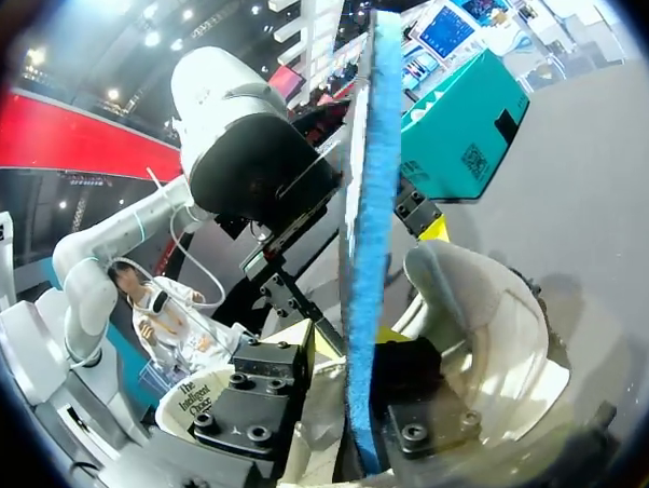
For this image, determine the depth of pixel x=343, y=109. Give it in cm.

234.8cm

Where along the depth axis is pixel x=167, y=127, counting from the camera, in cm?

414.4cm

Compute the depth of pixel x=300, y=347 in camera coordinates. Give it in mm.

87mm

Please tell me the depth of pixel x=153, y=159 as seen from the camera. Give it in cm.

426.3cm

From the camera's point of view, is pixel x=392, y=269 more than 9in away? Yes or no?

Yes

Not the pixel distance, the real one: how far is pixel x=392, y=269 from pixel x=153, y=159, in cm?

627.1cm

